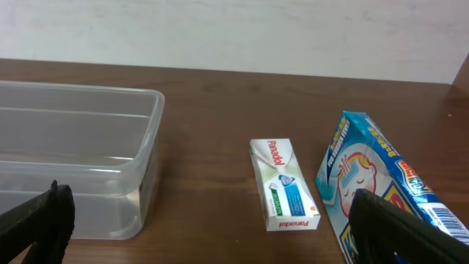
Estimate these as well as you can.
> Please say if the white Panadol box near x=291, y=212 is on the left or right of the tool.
Right.
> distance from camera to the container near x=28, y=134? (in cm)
Approximately 33.8 cm.
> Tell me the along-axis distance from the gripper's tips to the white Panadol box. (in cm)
Approximately 13.3 cm.
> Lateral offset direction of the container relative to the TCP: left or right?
Left.
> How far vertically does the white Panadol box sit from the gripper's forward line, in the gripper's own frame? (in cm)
Down by 13.4 cm.
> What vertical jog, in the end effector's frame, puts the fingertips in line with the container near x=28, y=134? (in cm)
Down by 9.9 cm.
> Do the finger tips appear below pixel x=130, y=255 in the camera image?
No.
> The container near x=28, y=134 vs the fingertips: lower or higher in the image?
Higher.
